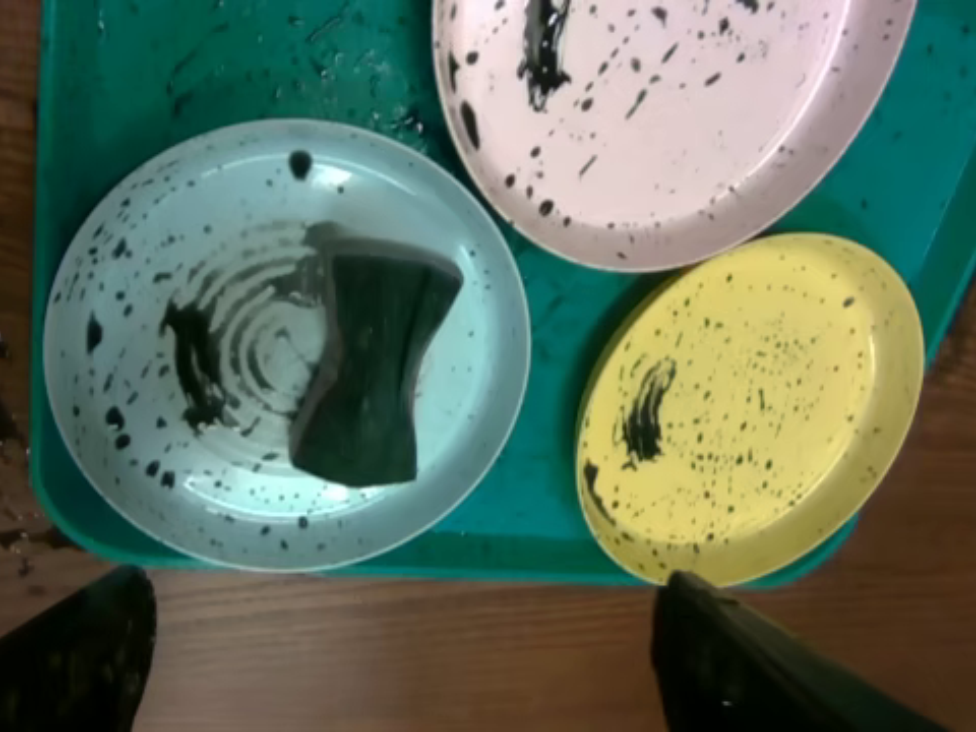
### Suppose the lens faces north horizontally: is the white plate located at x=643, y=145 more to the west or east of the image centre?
east

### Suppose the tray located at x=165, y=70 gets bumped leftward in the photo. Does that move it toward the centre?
no

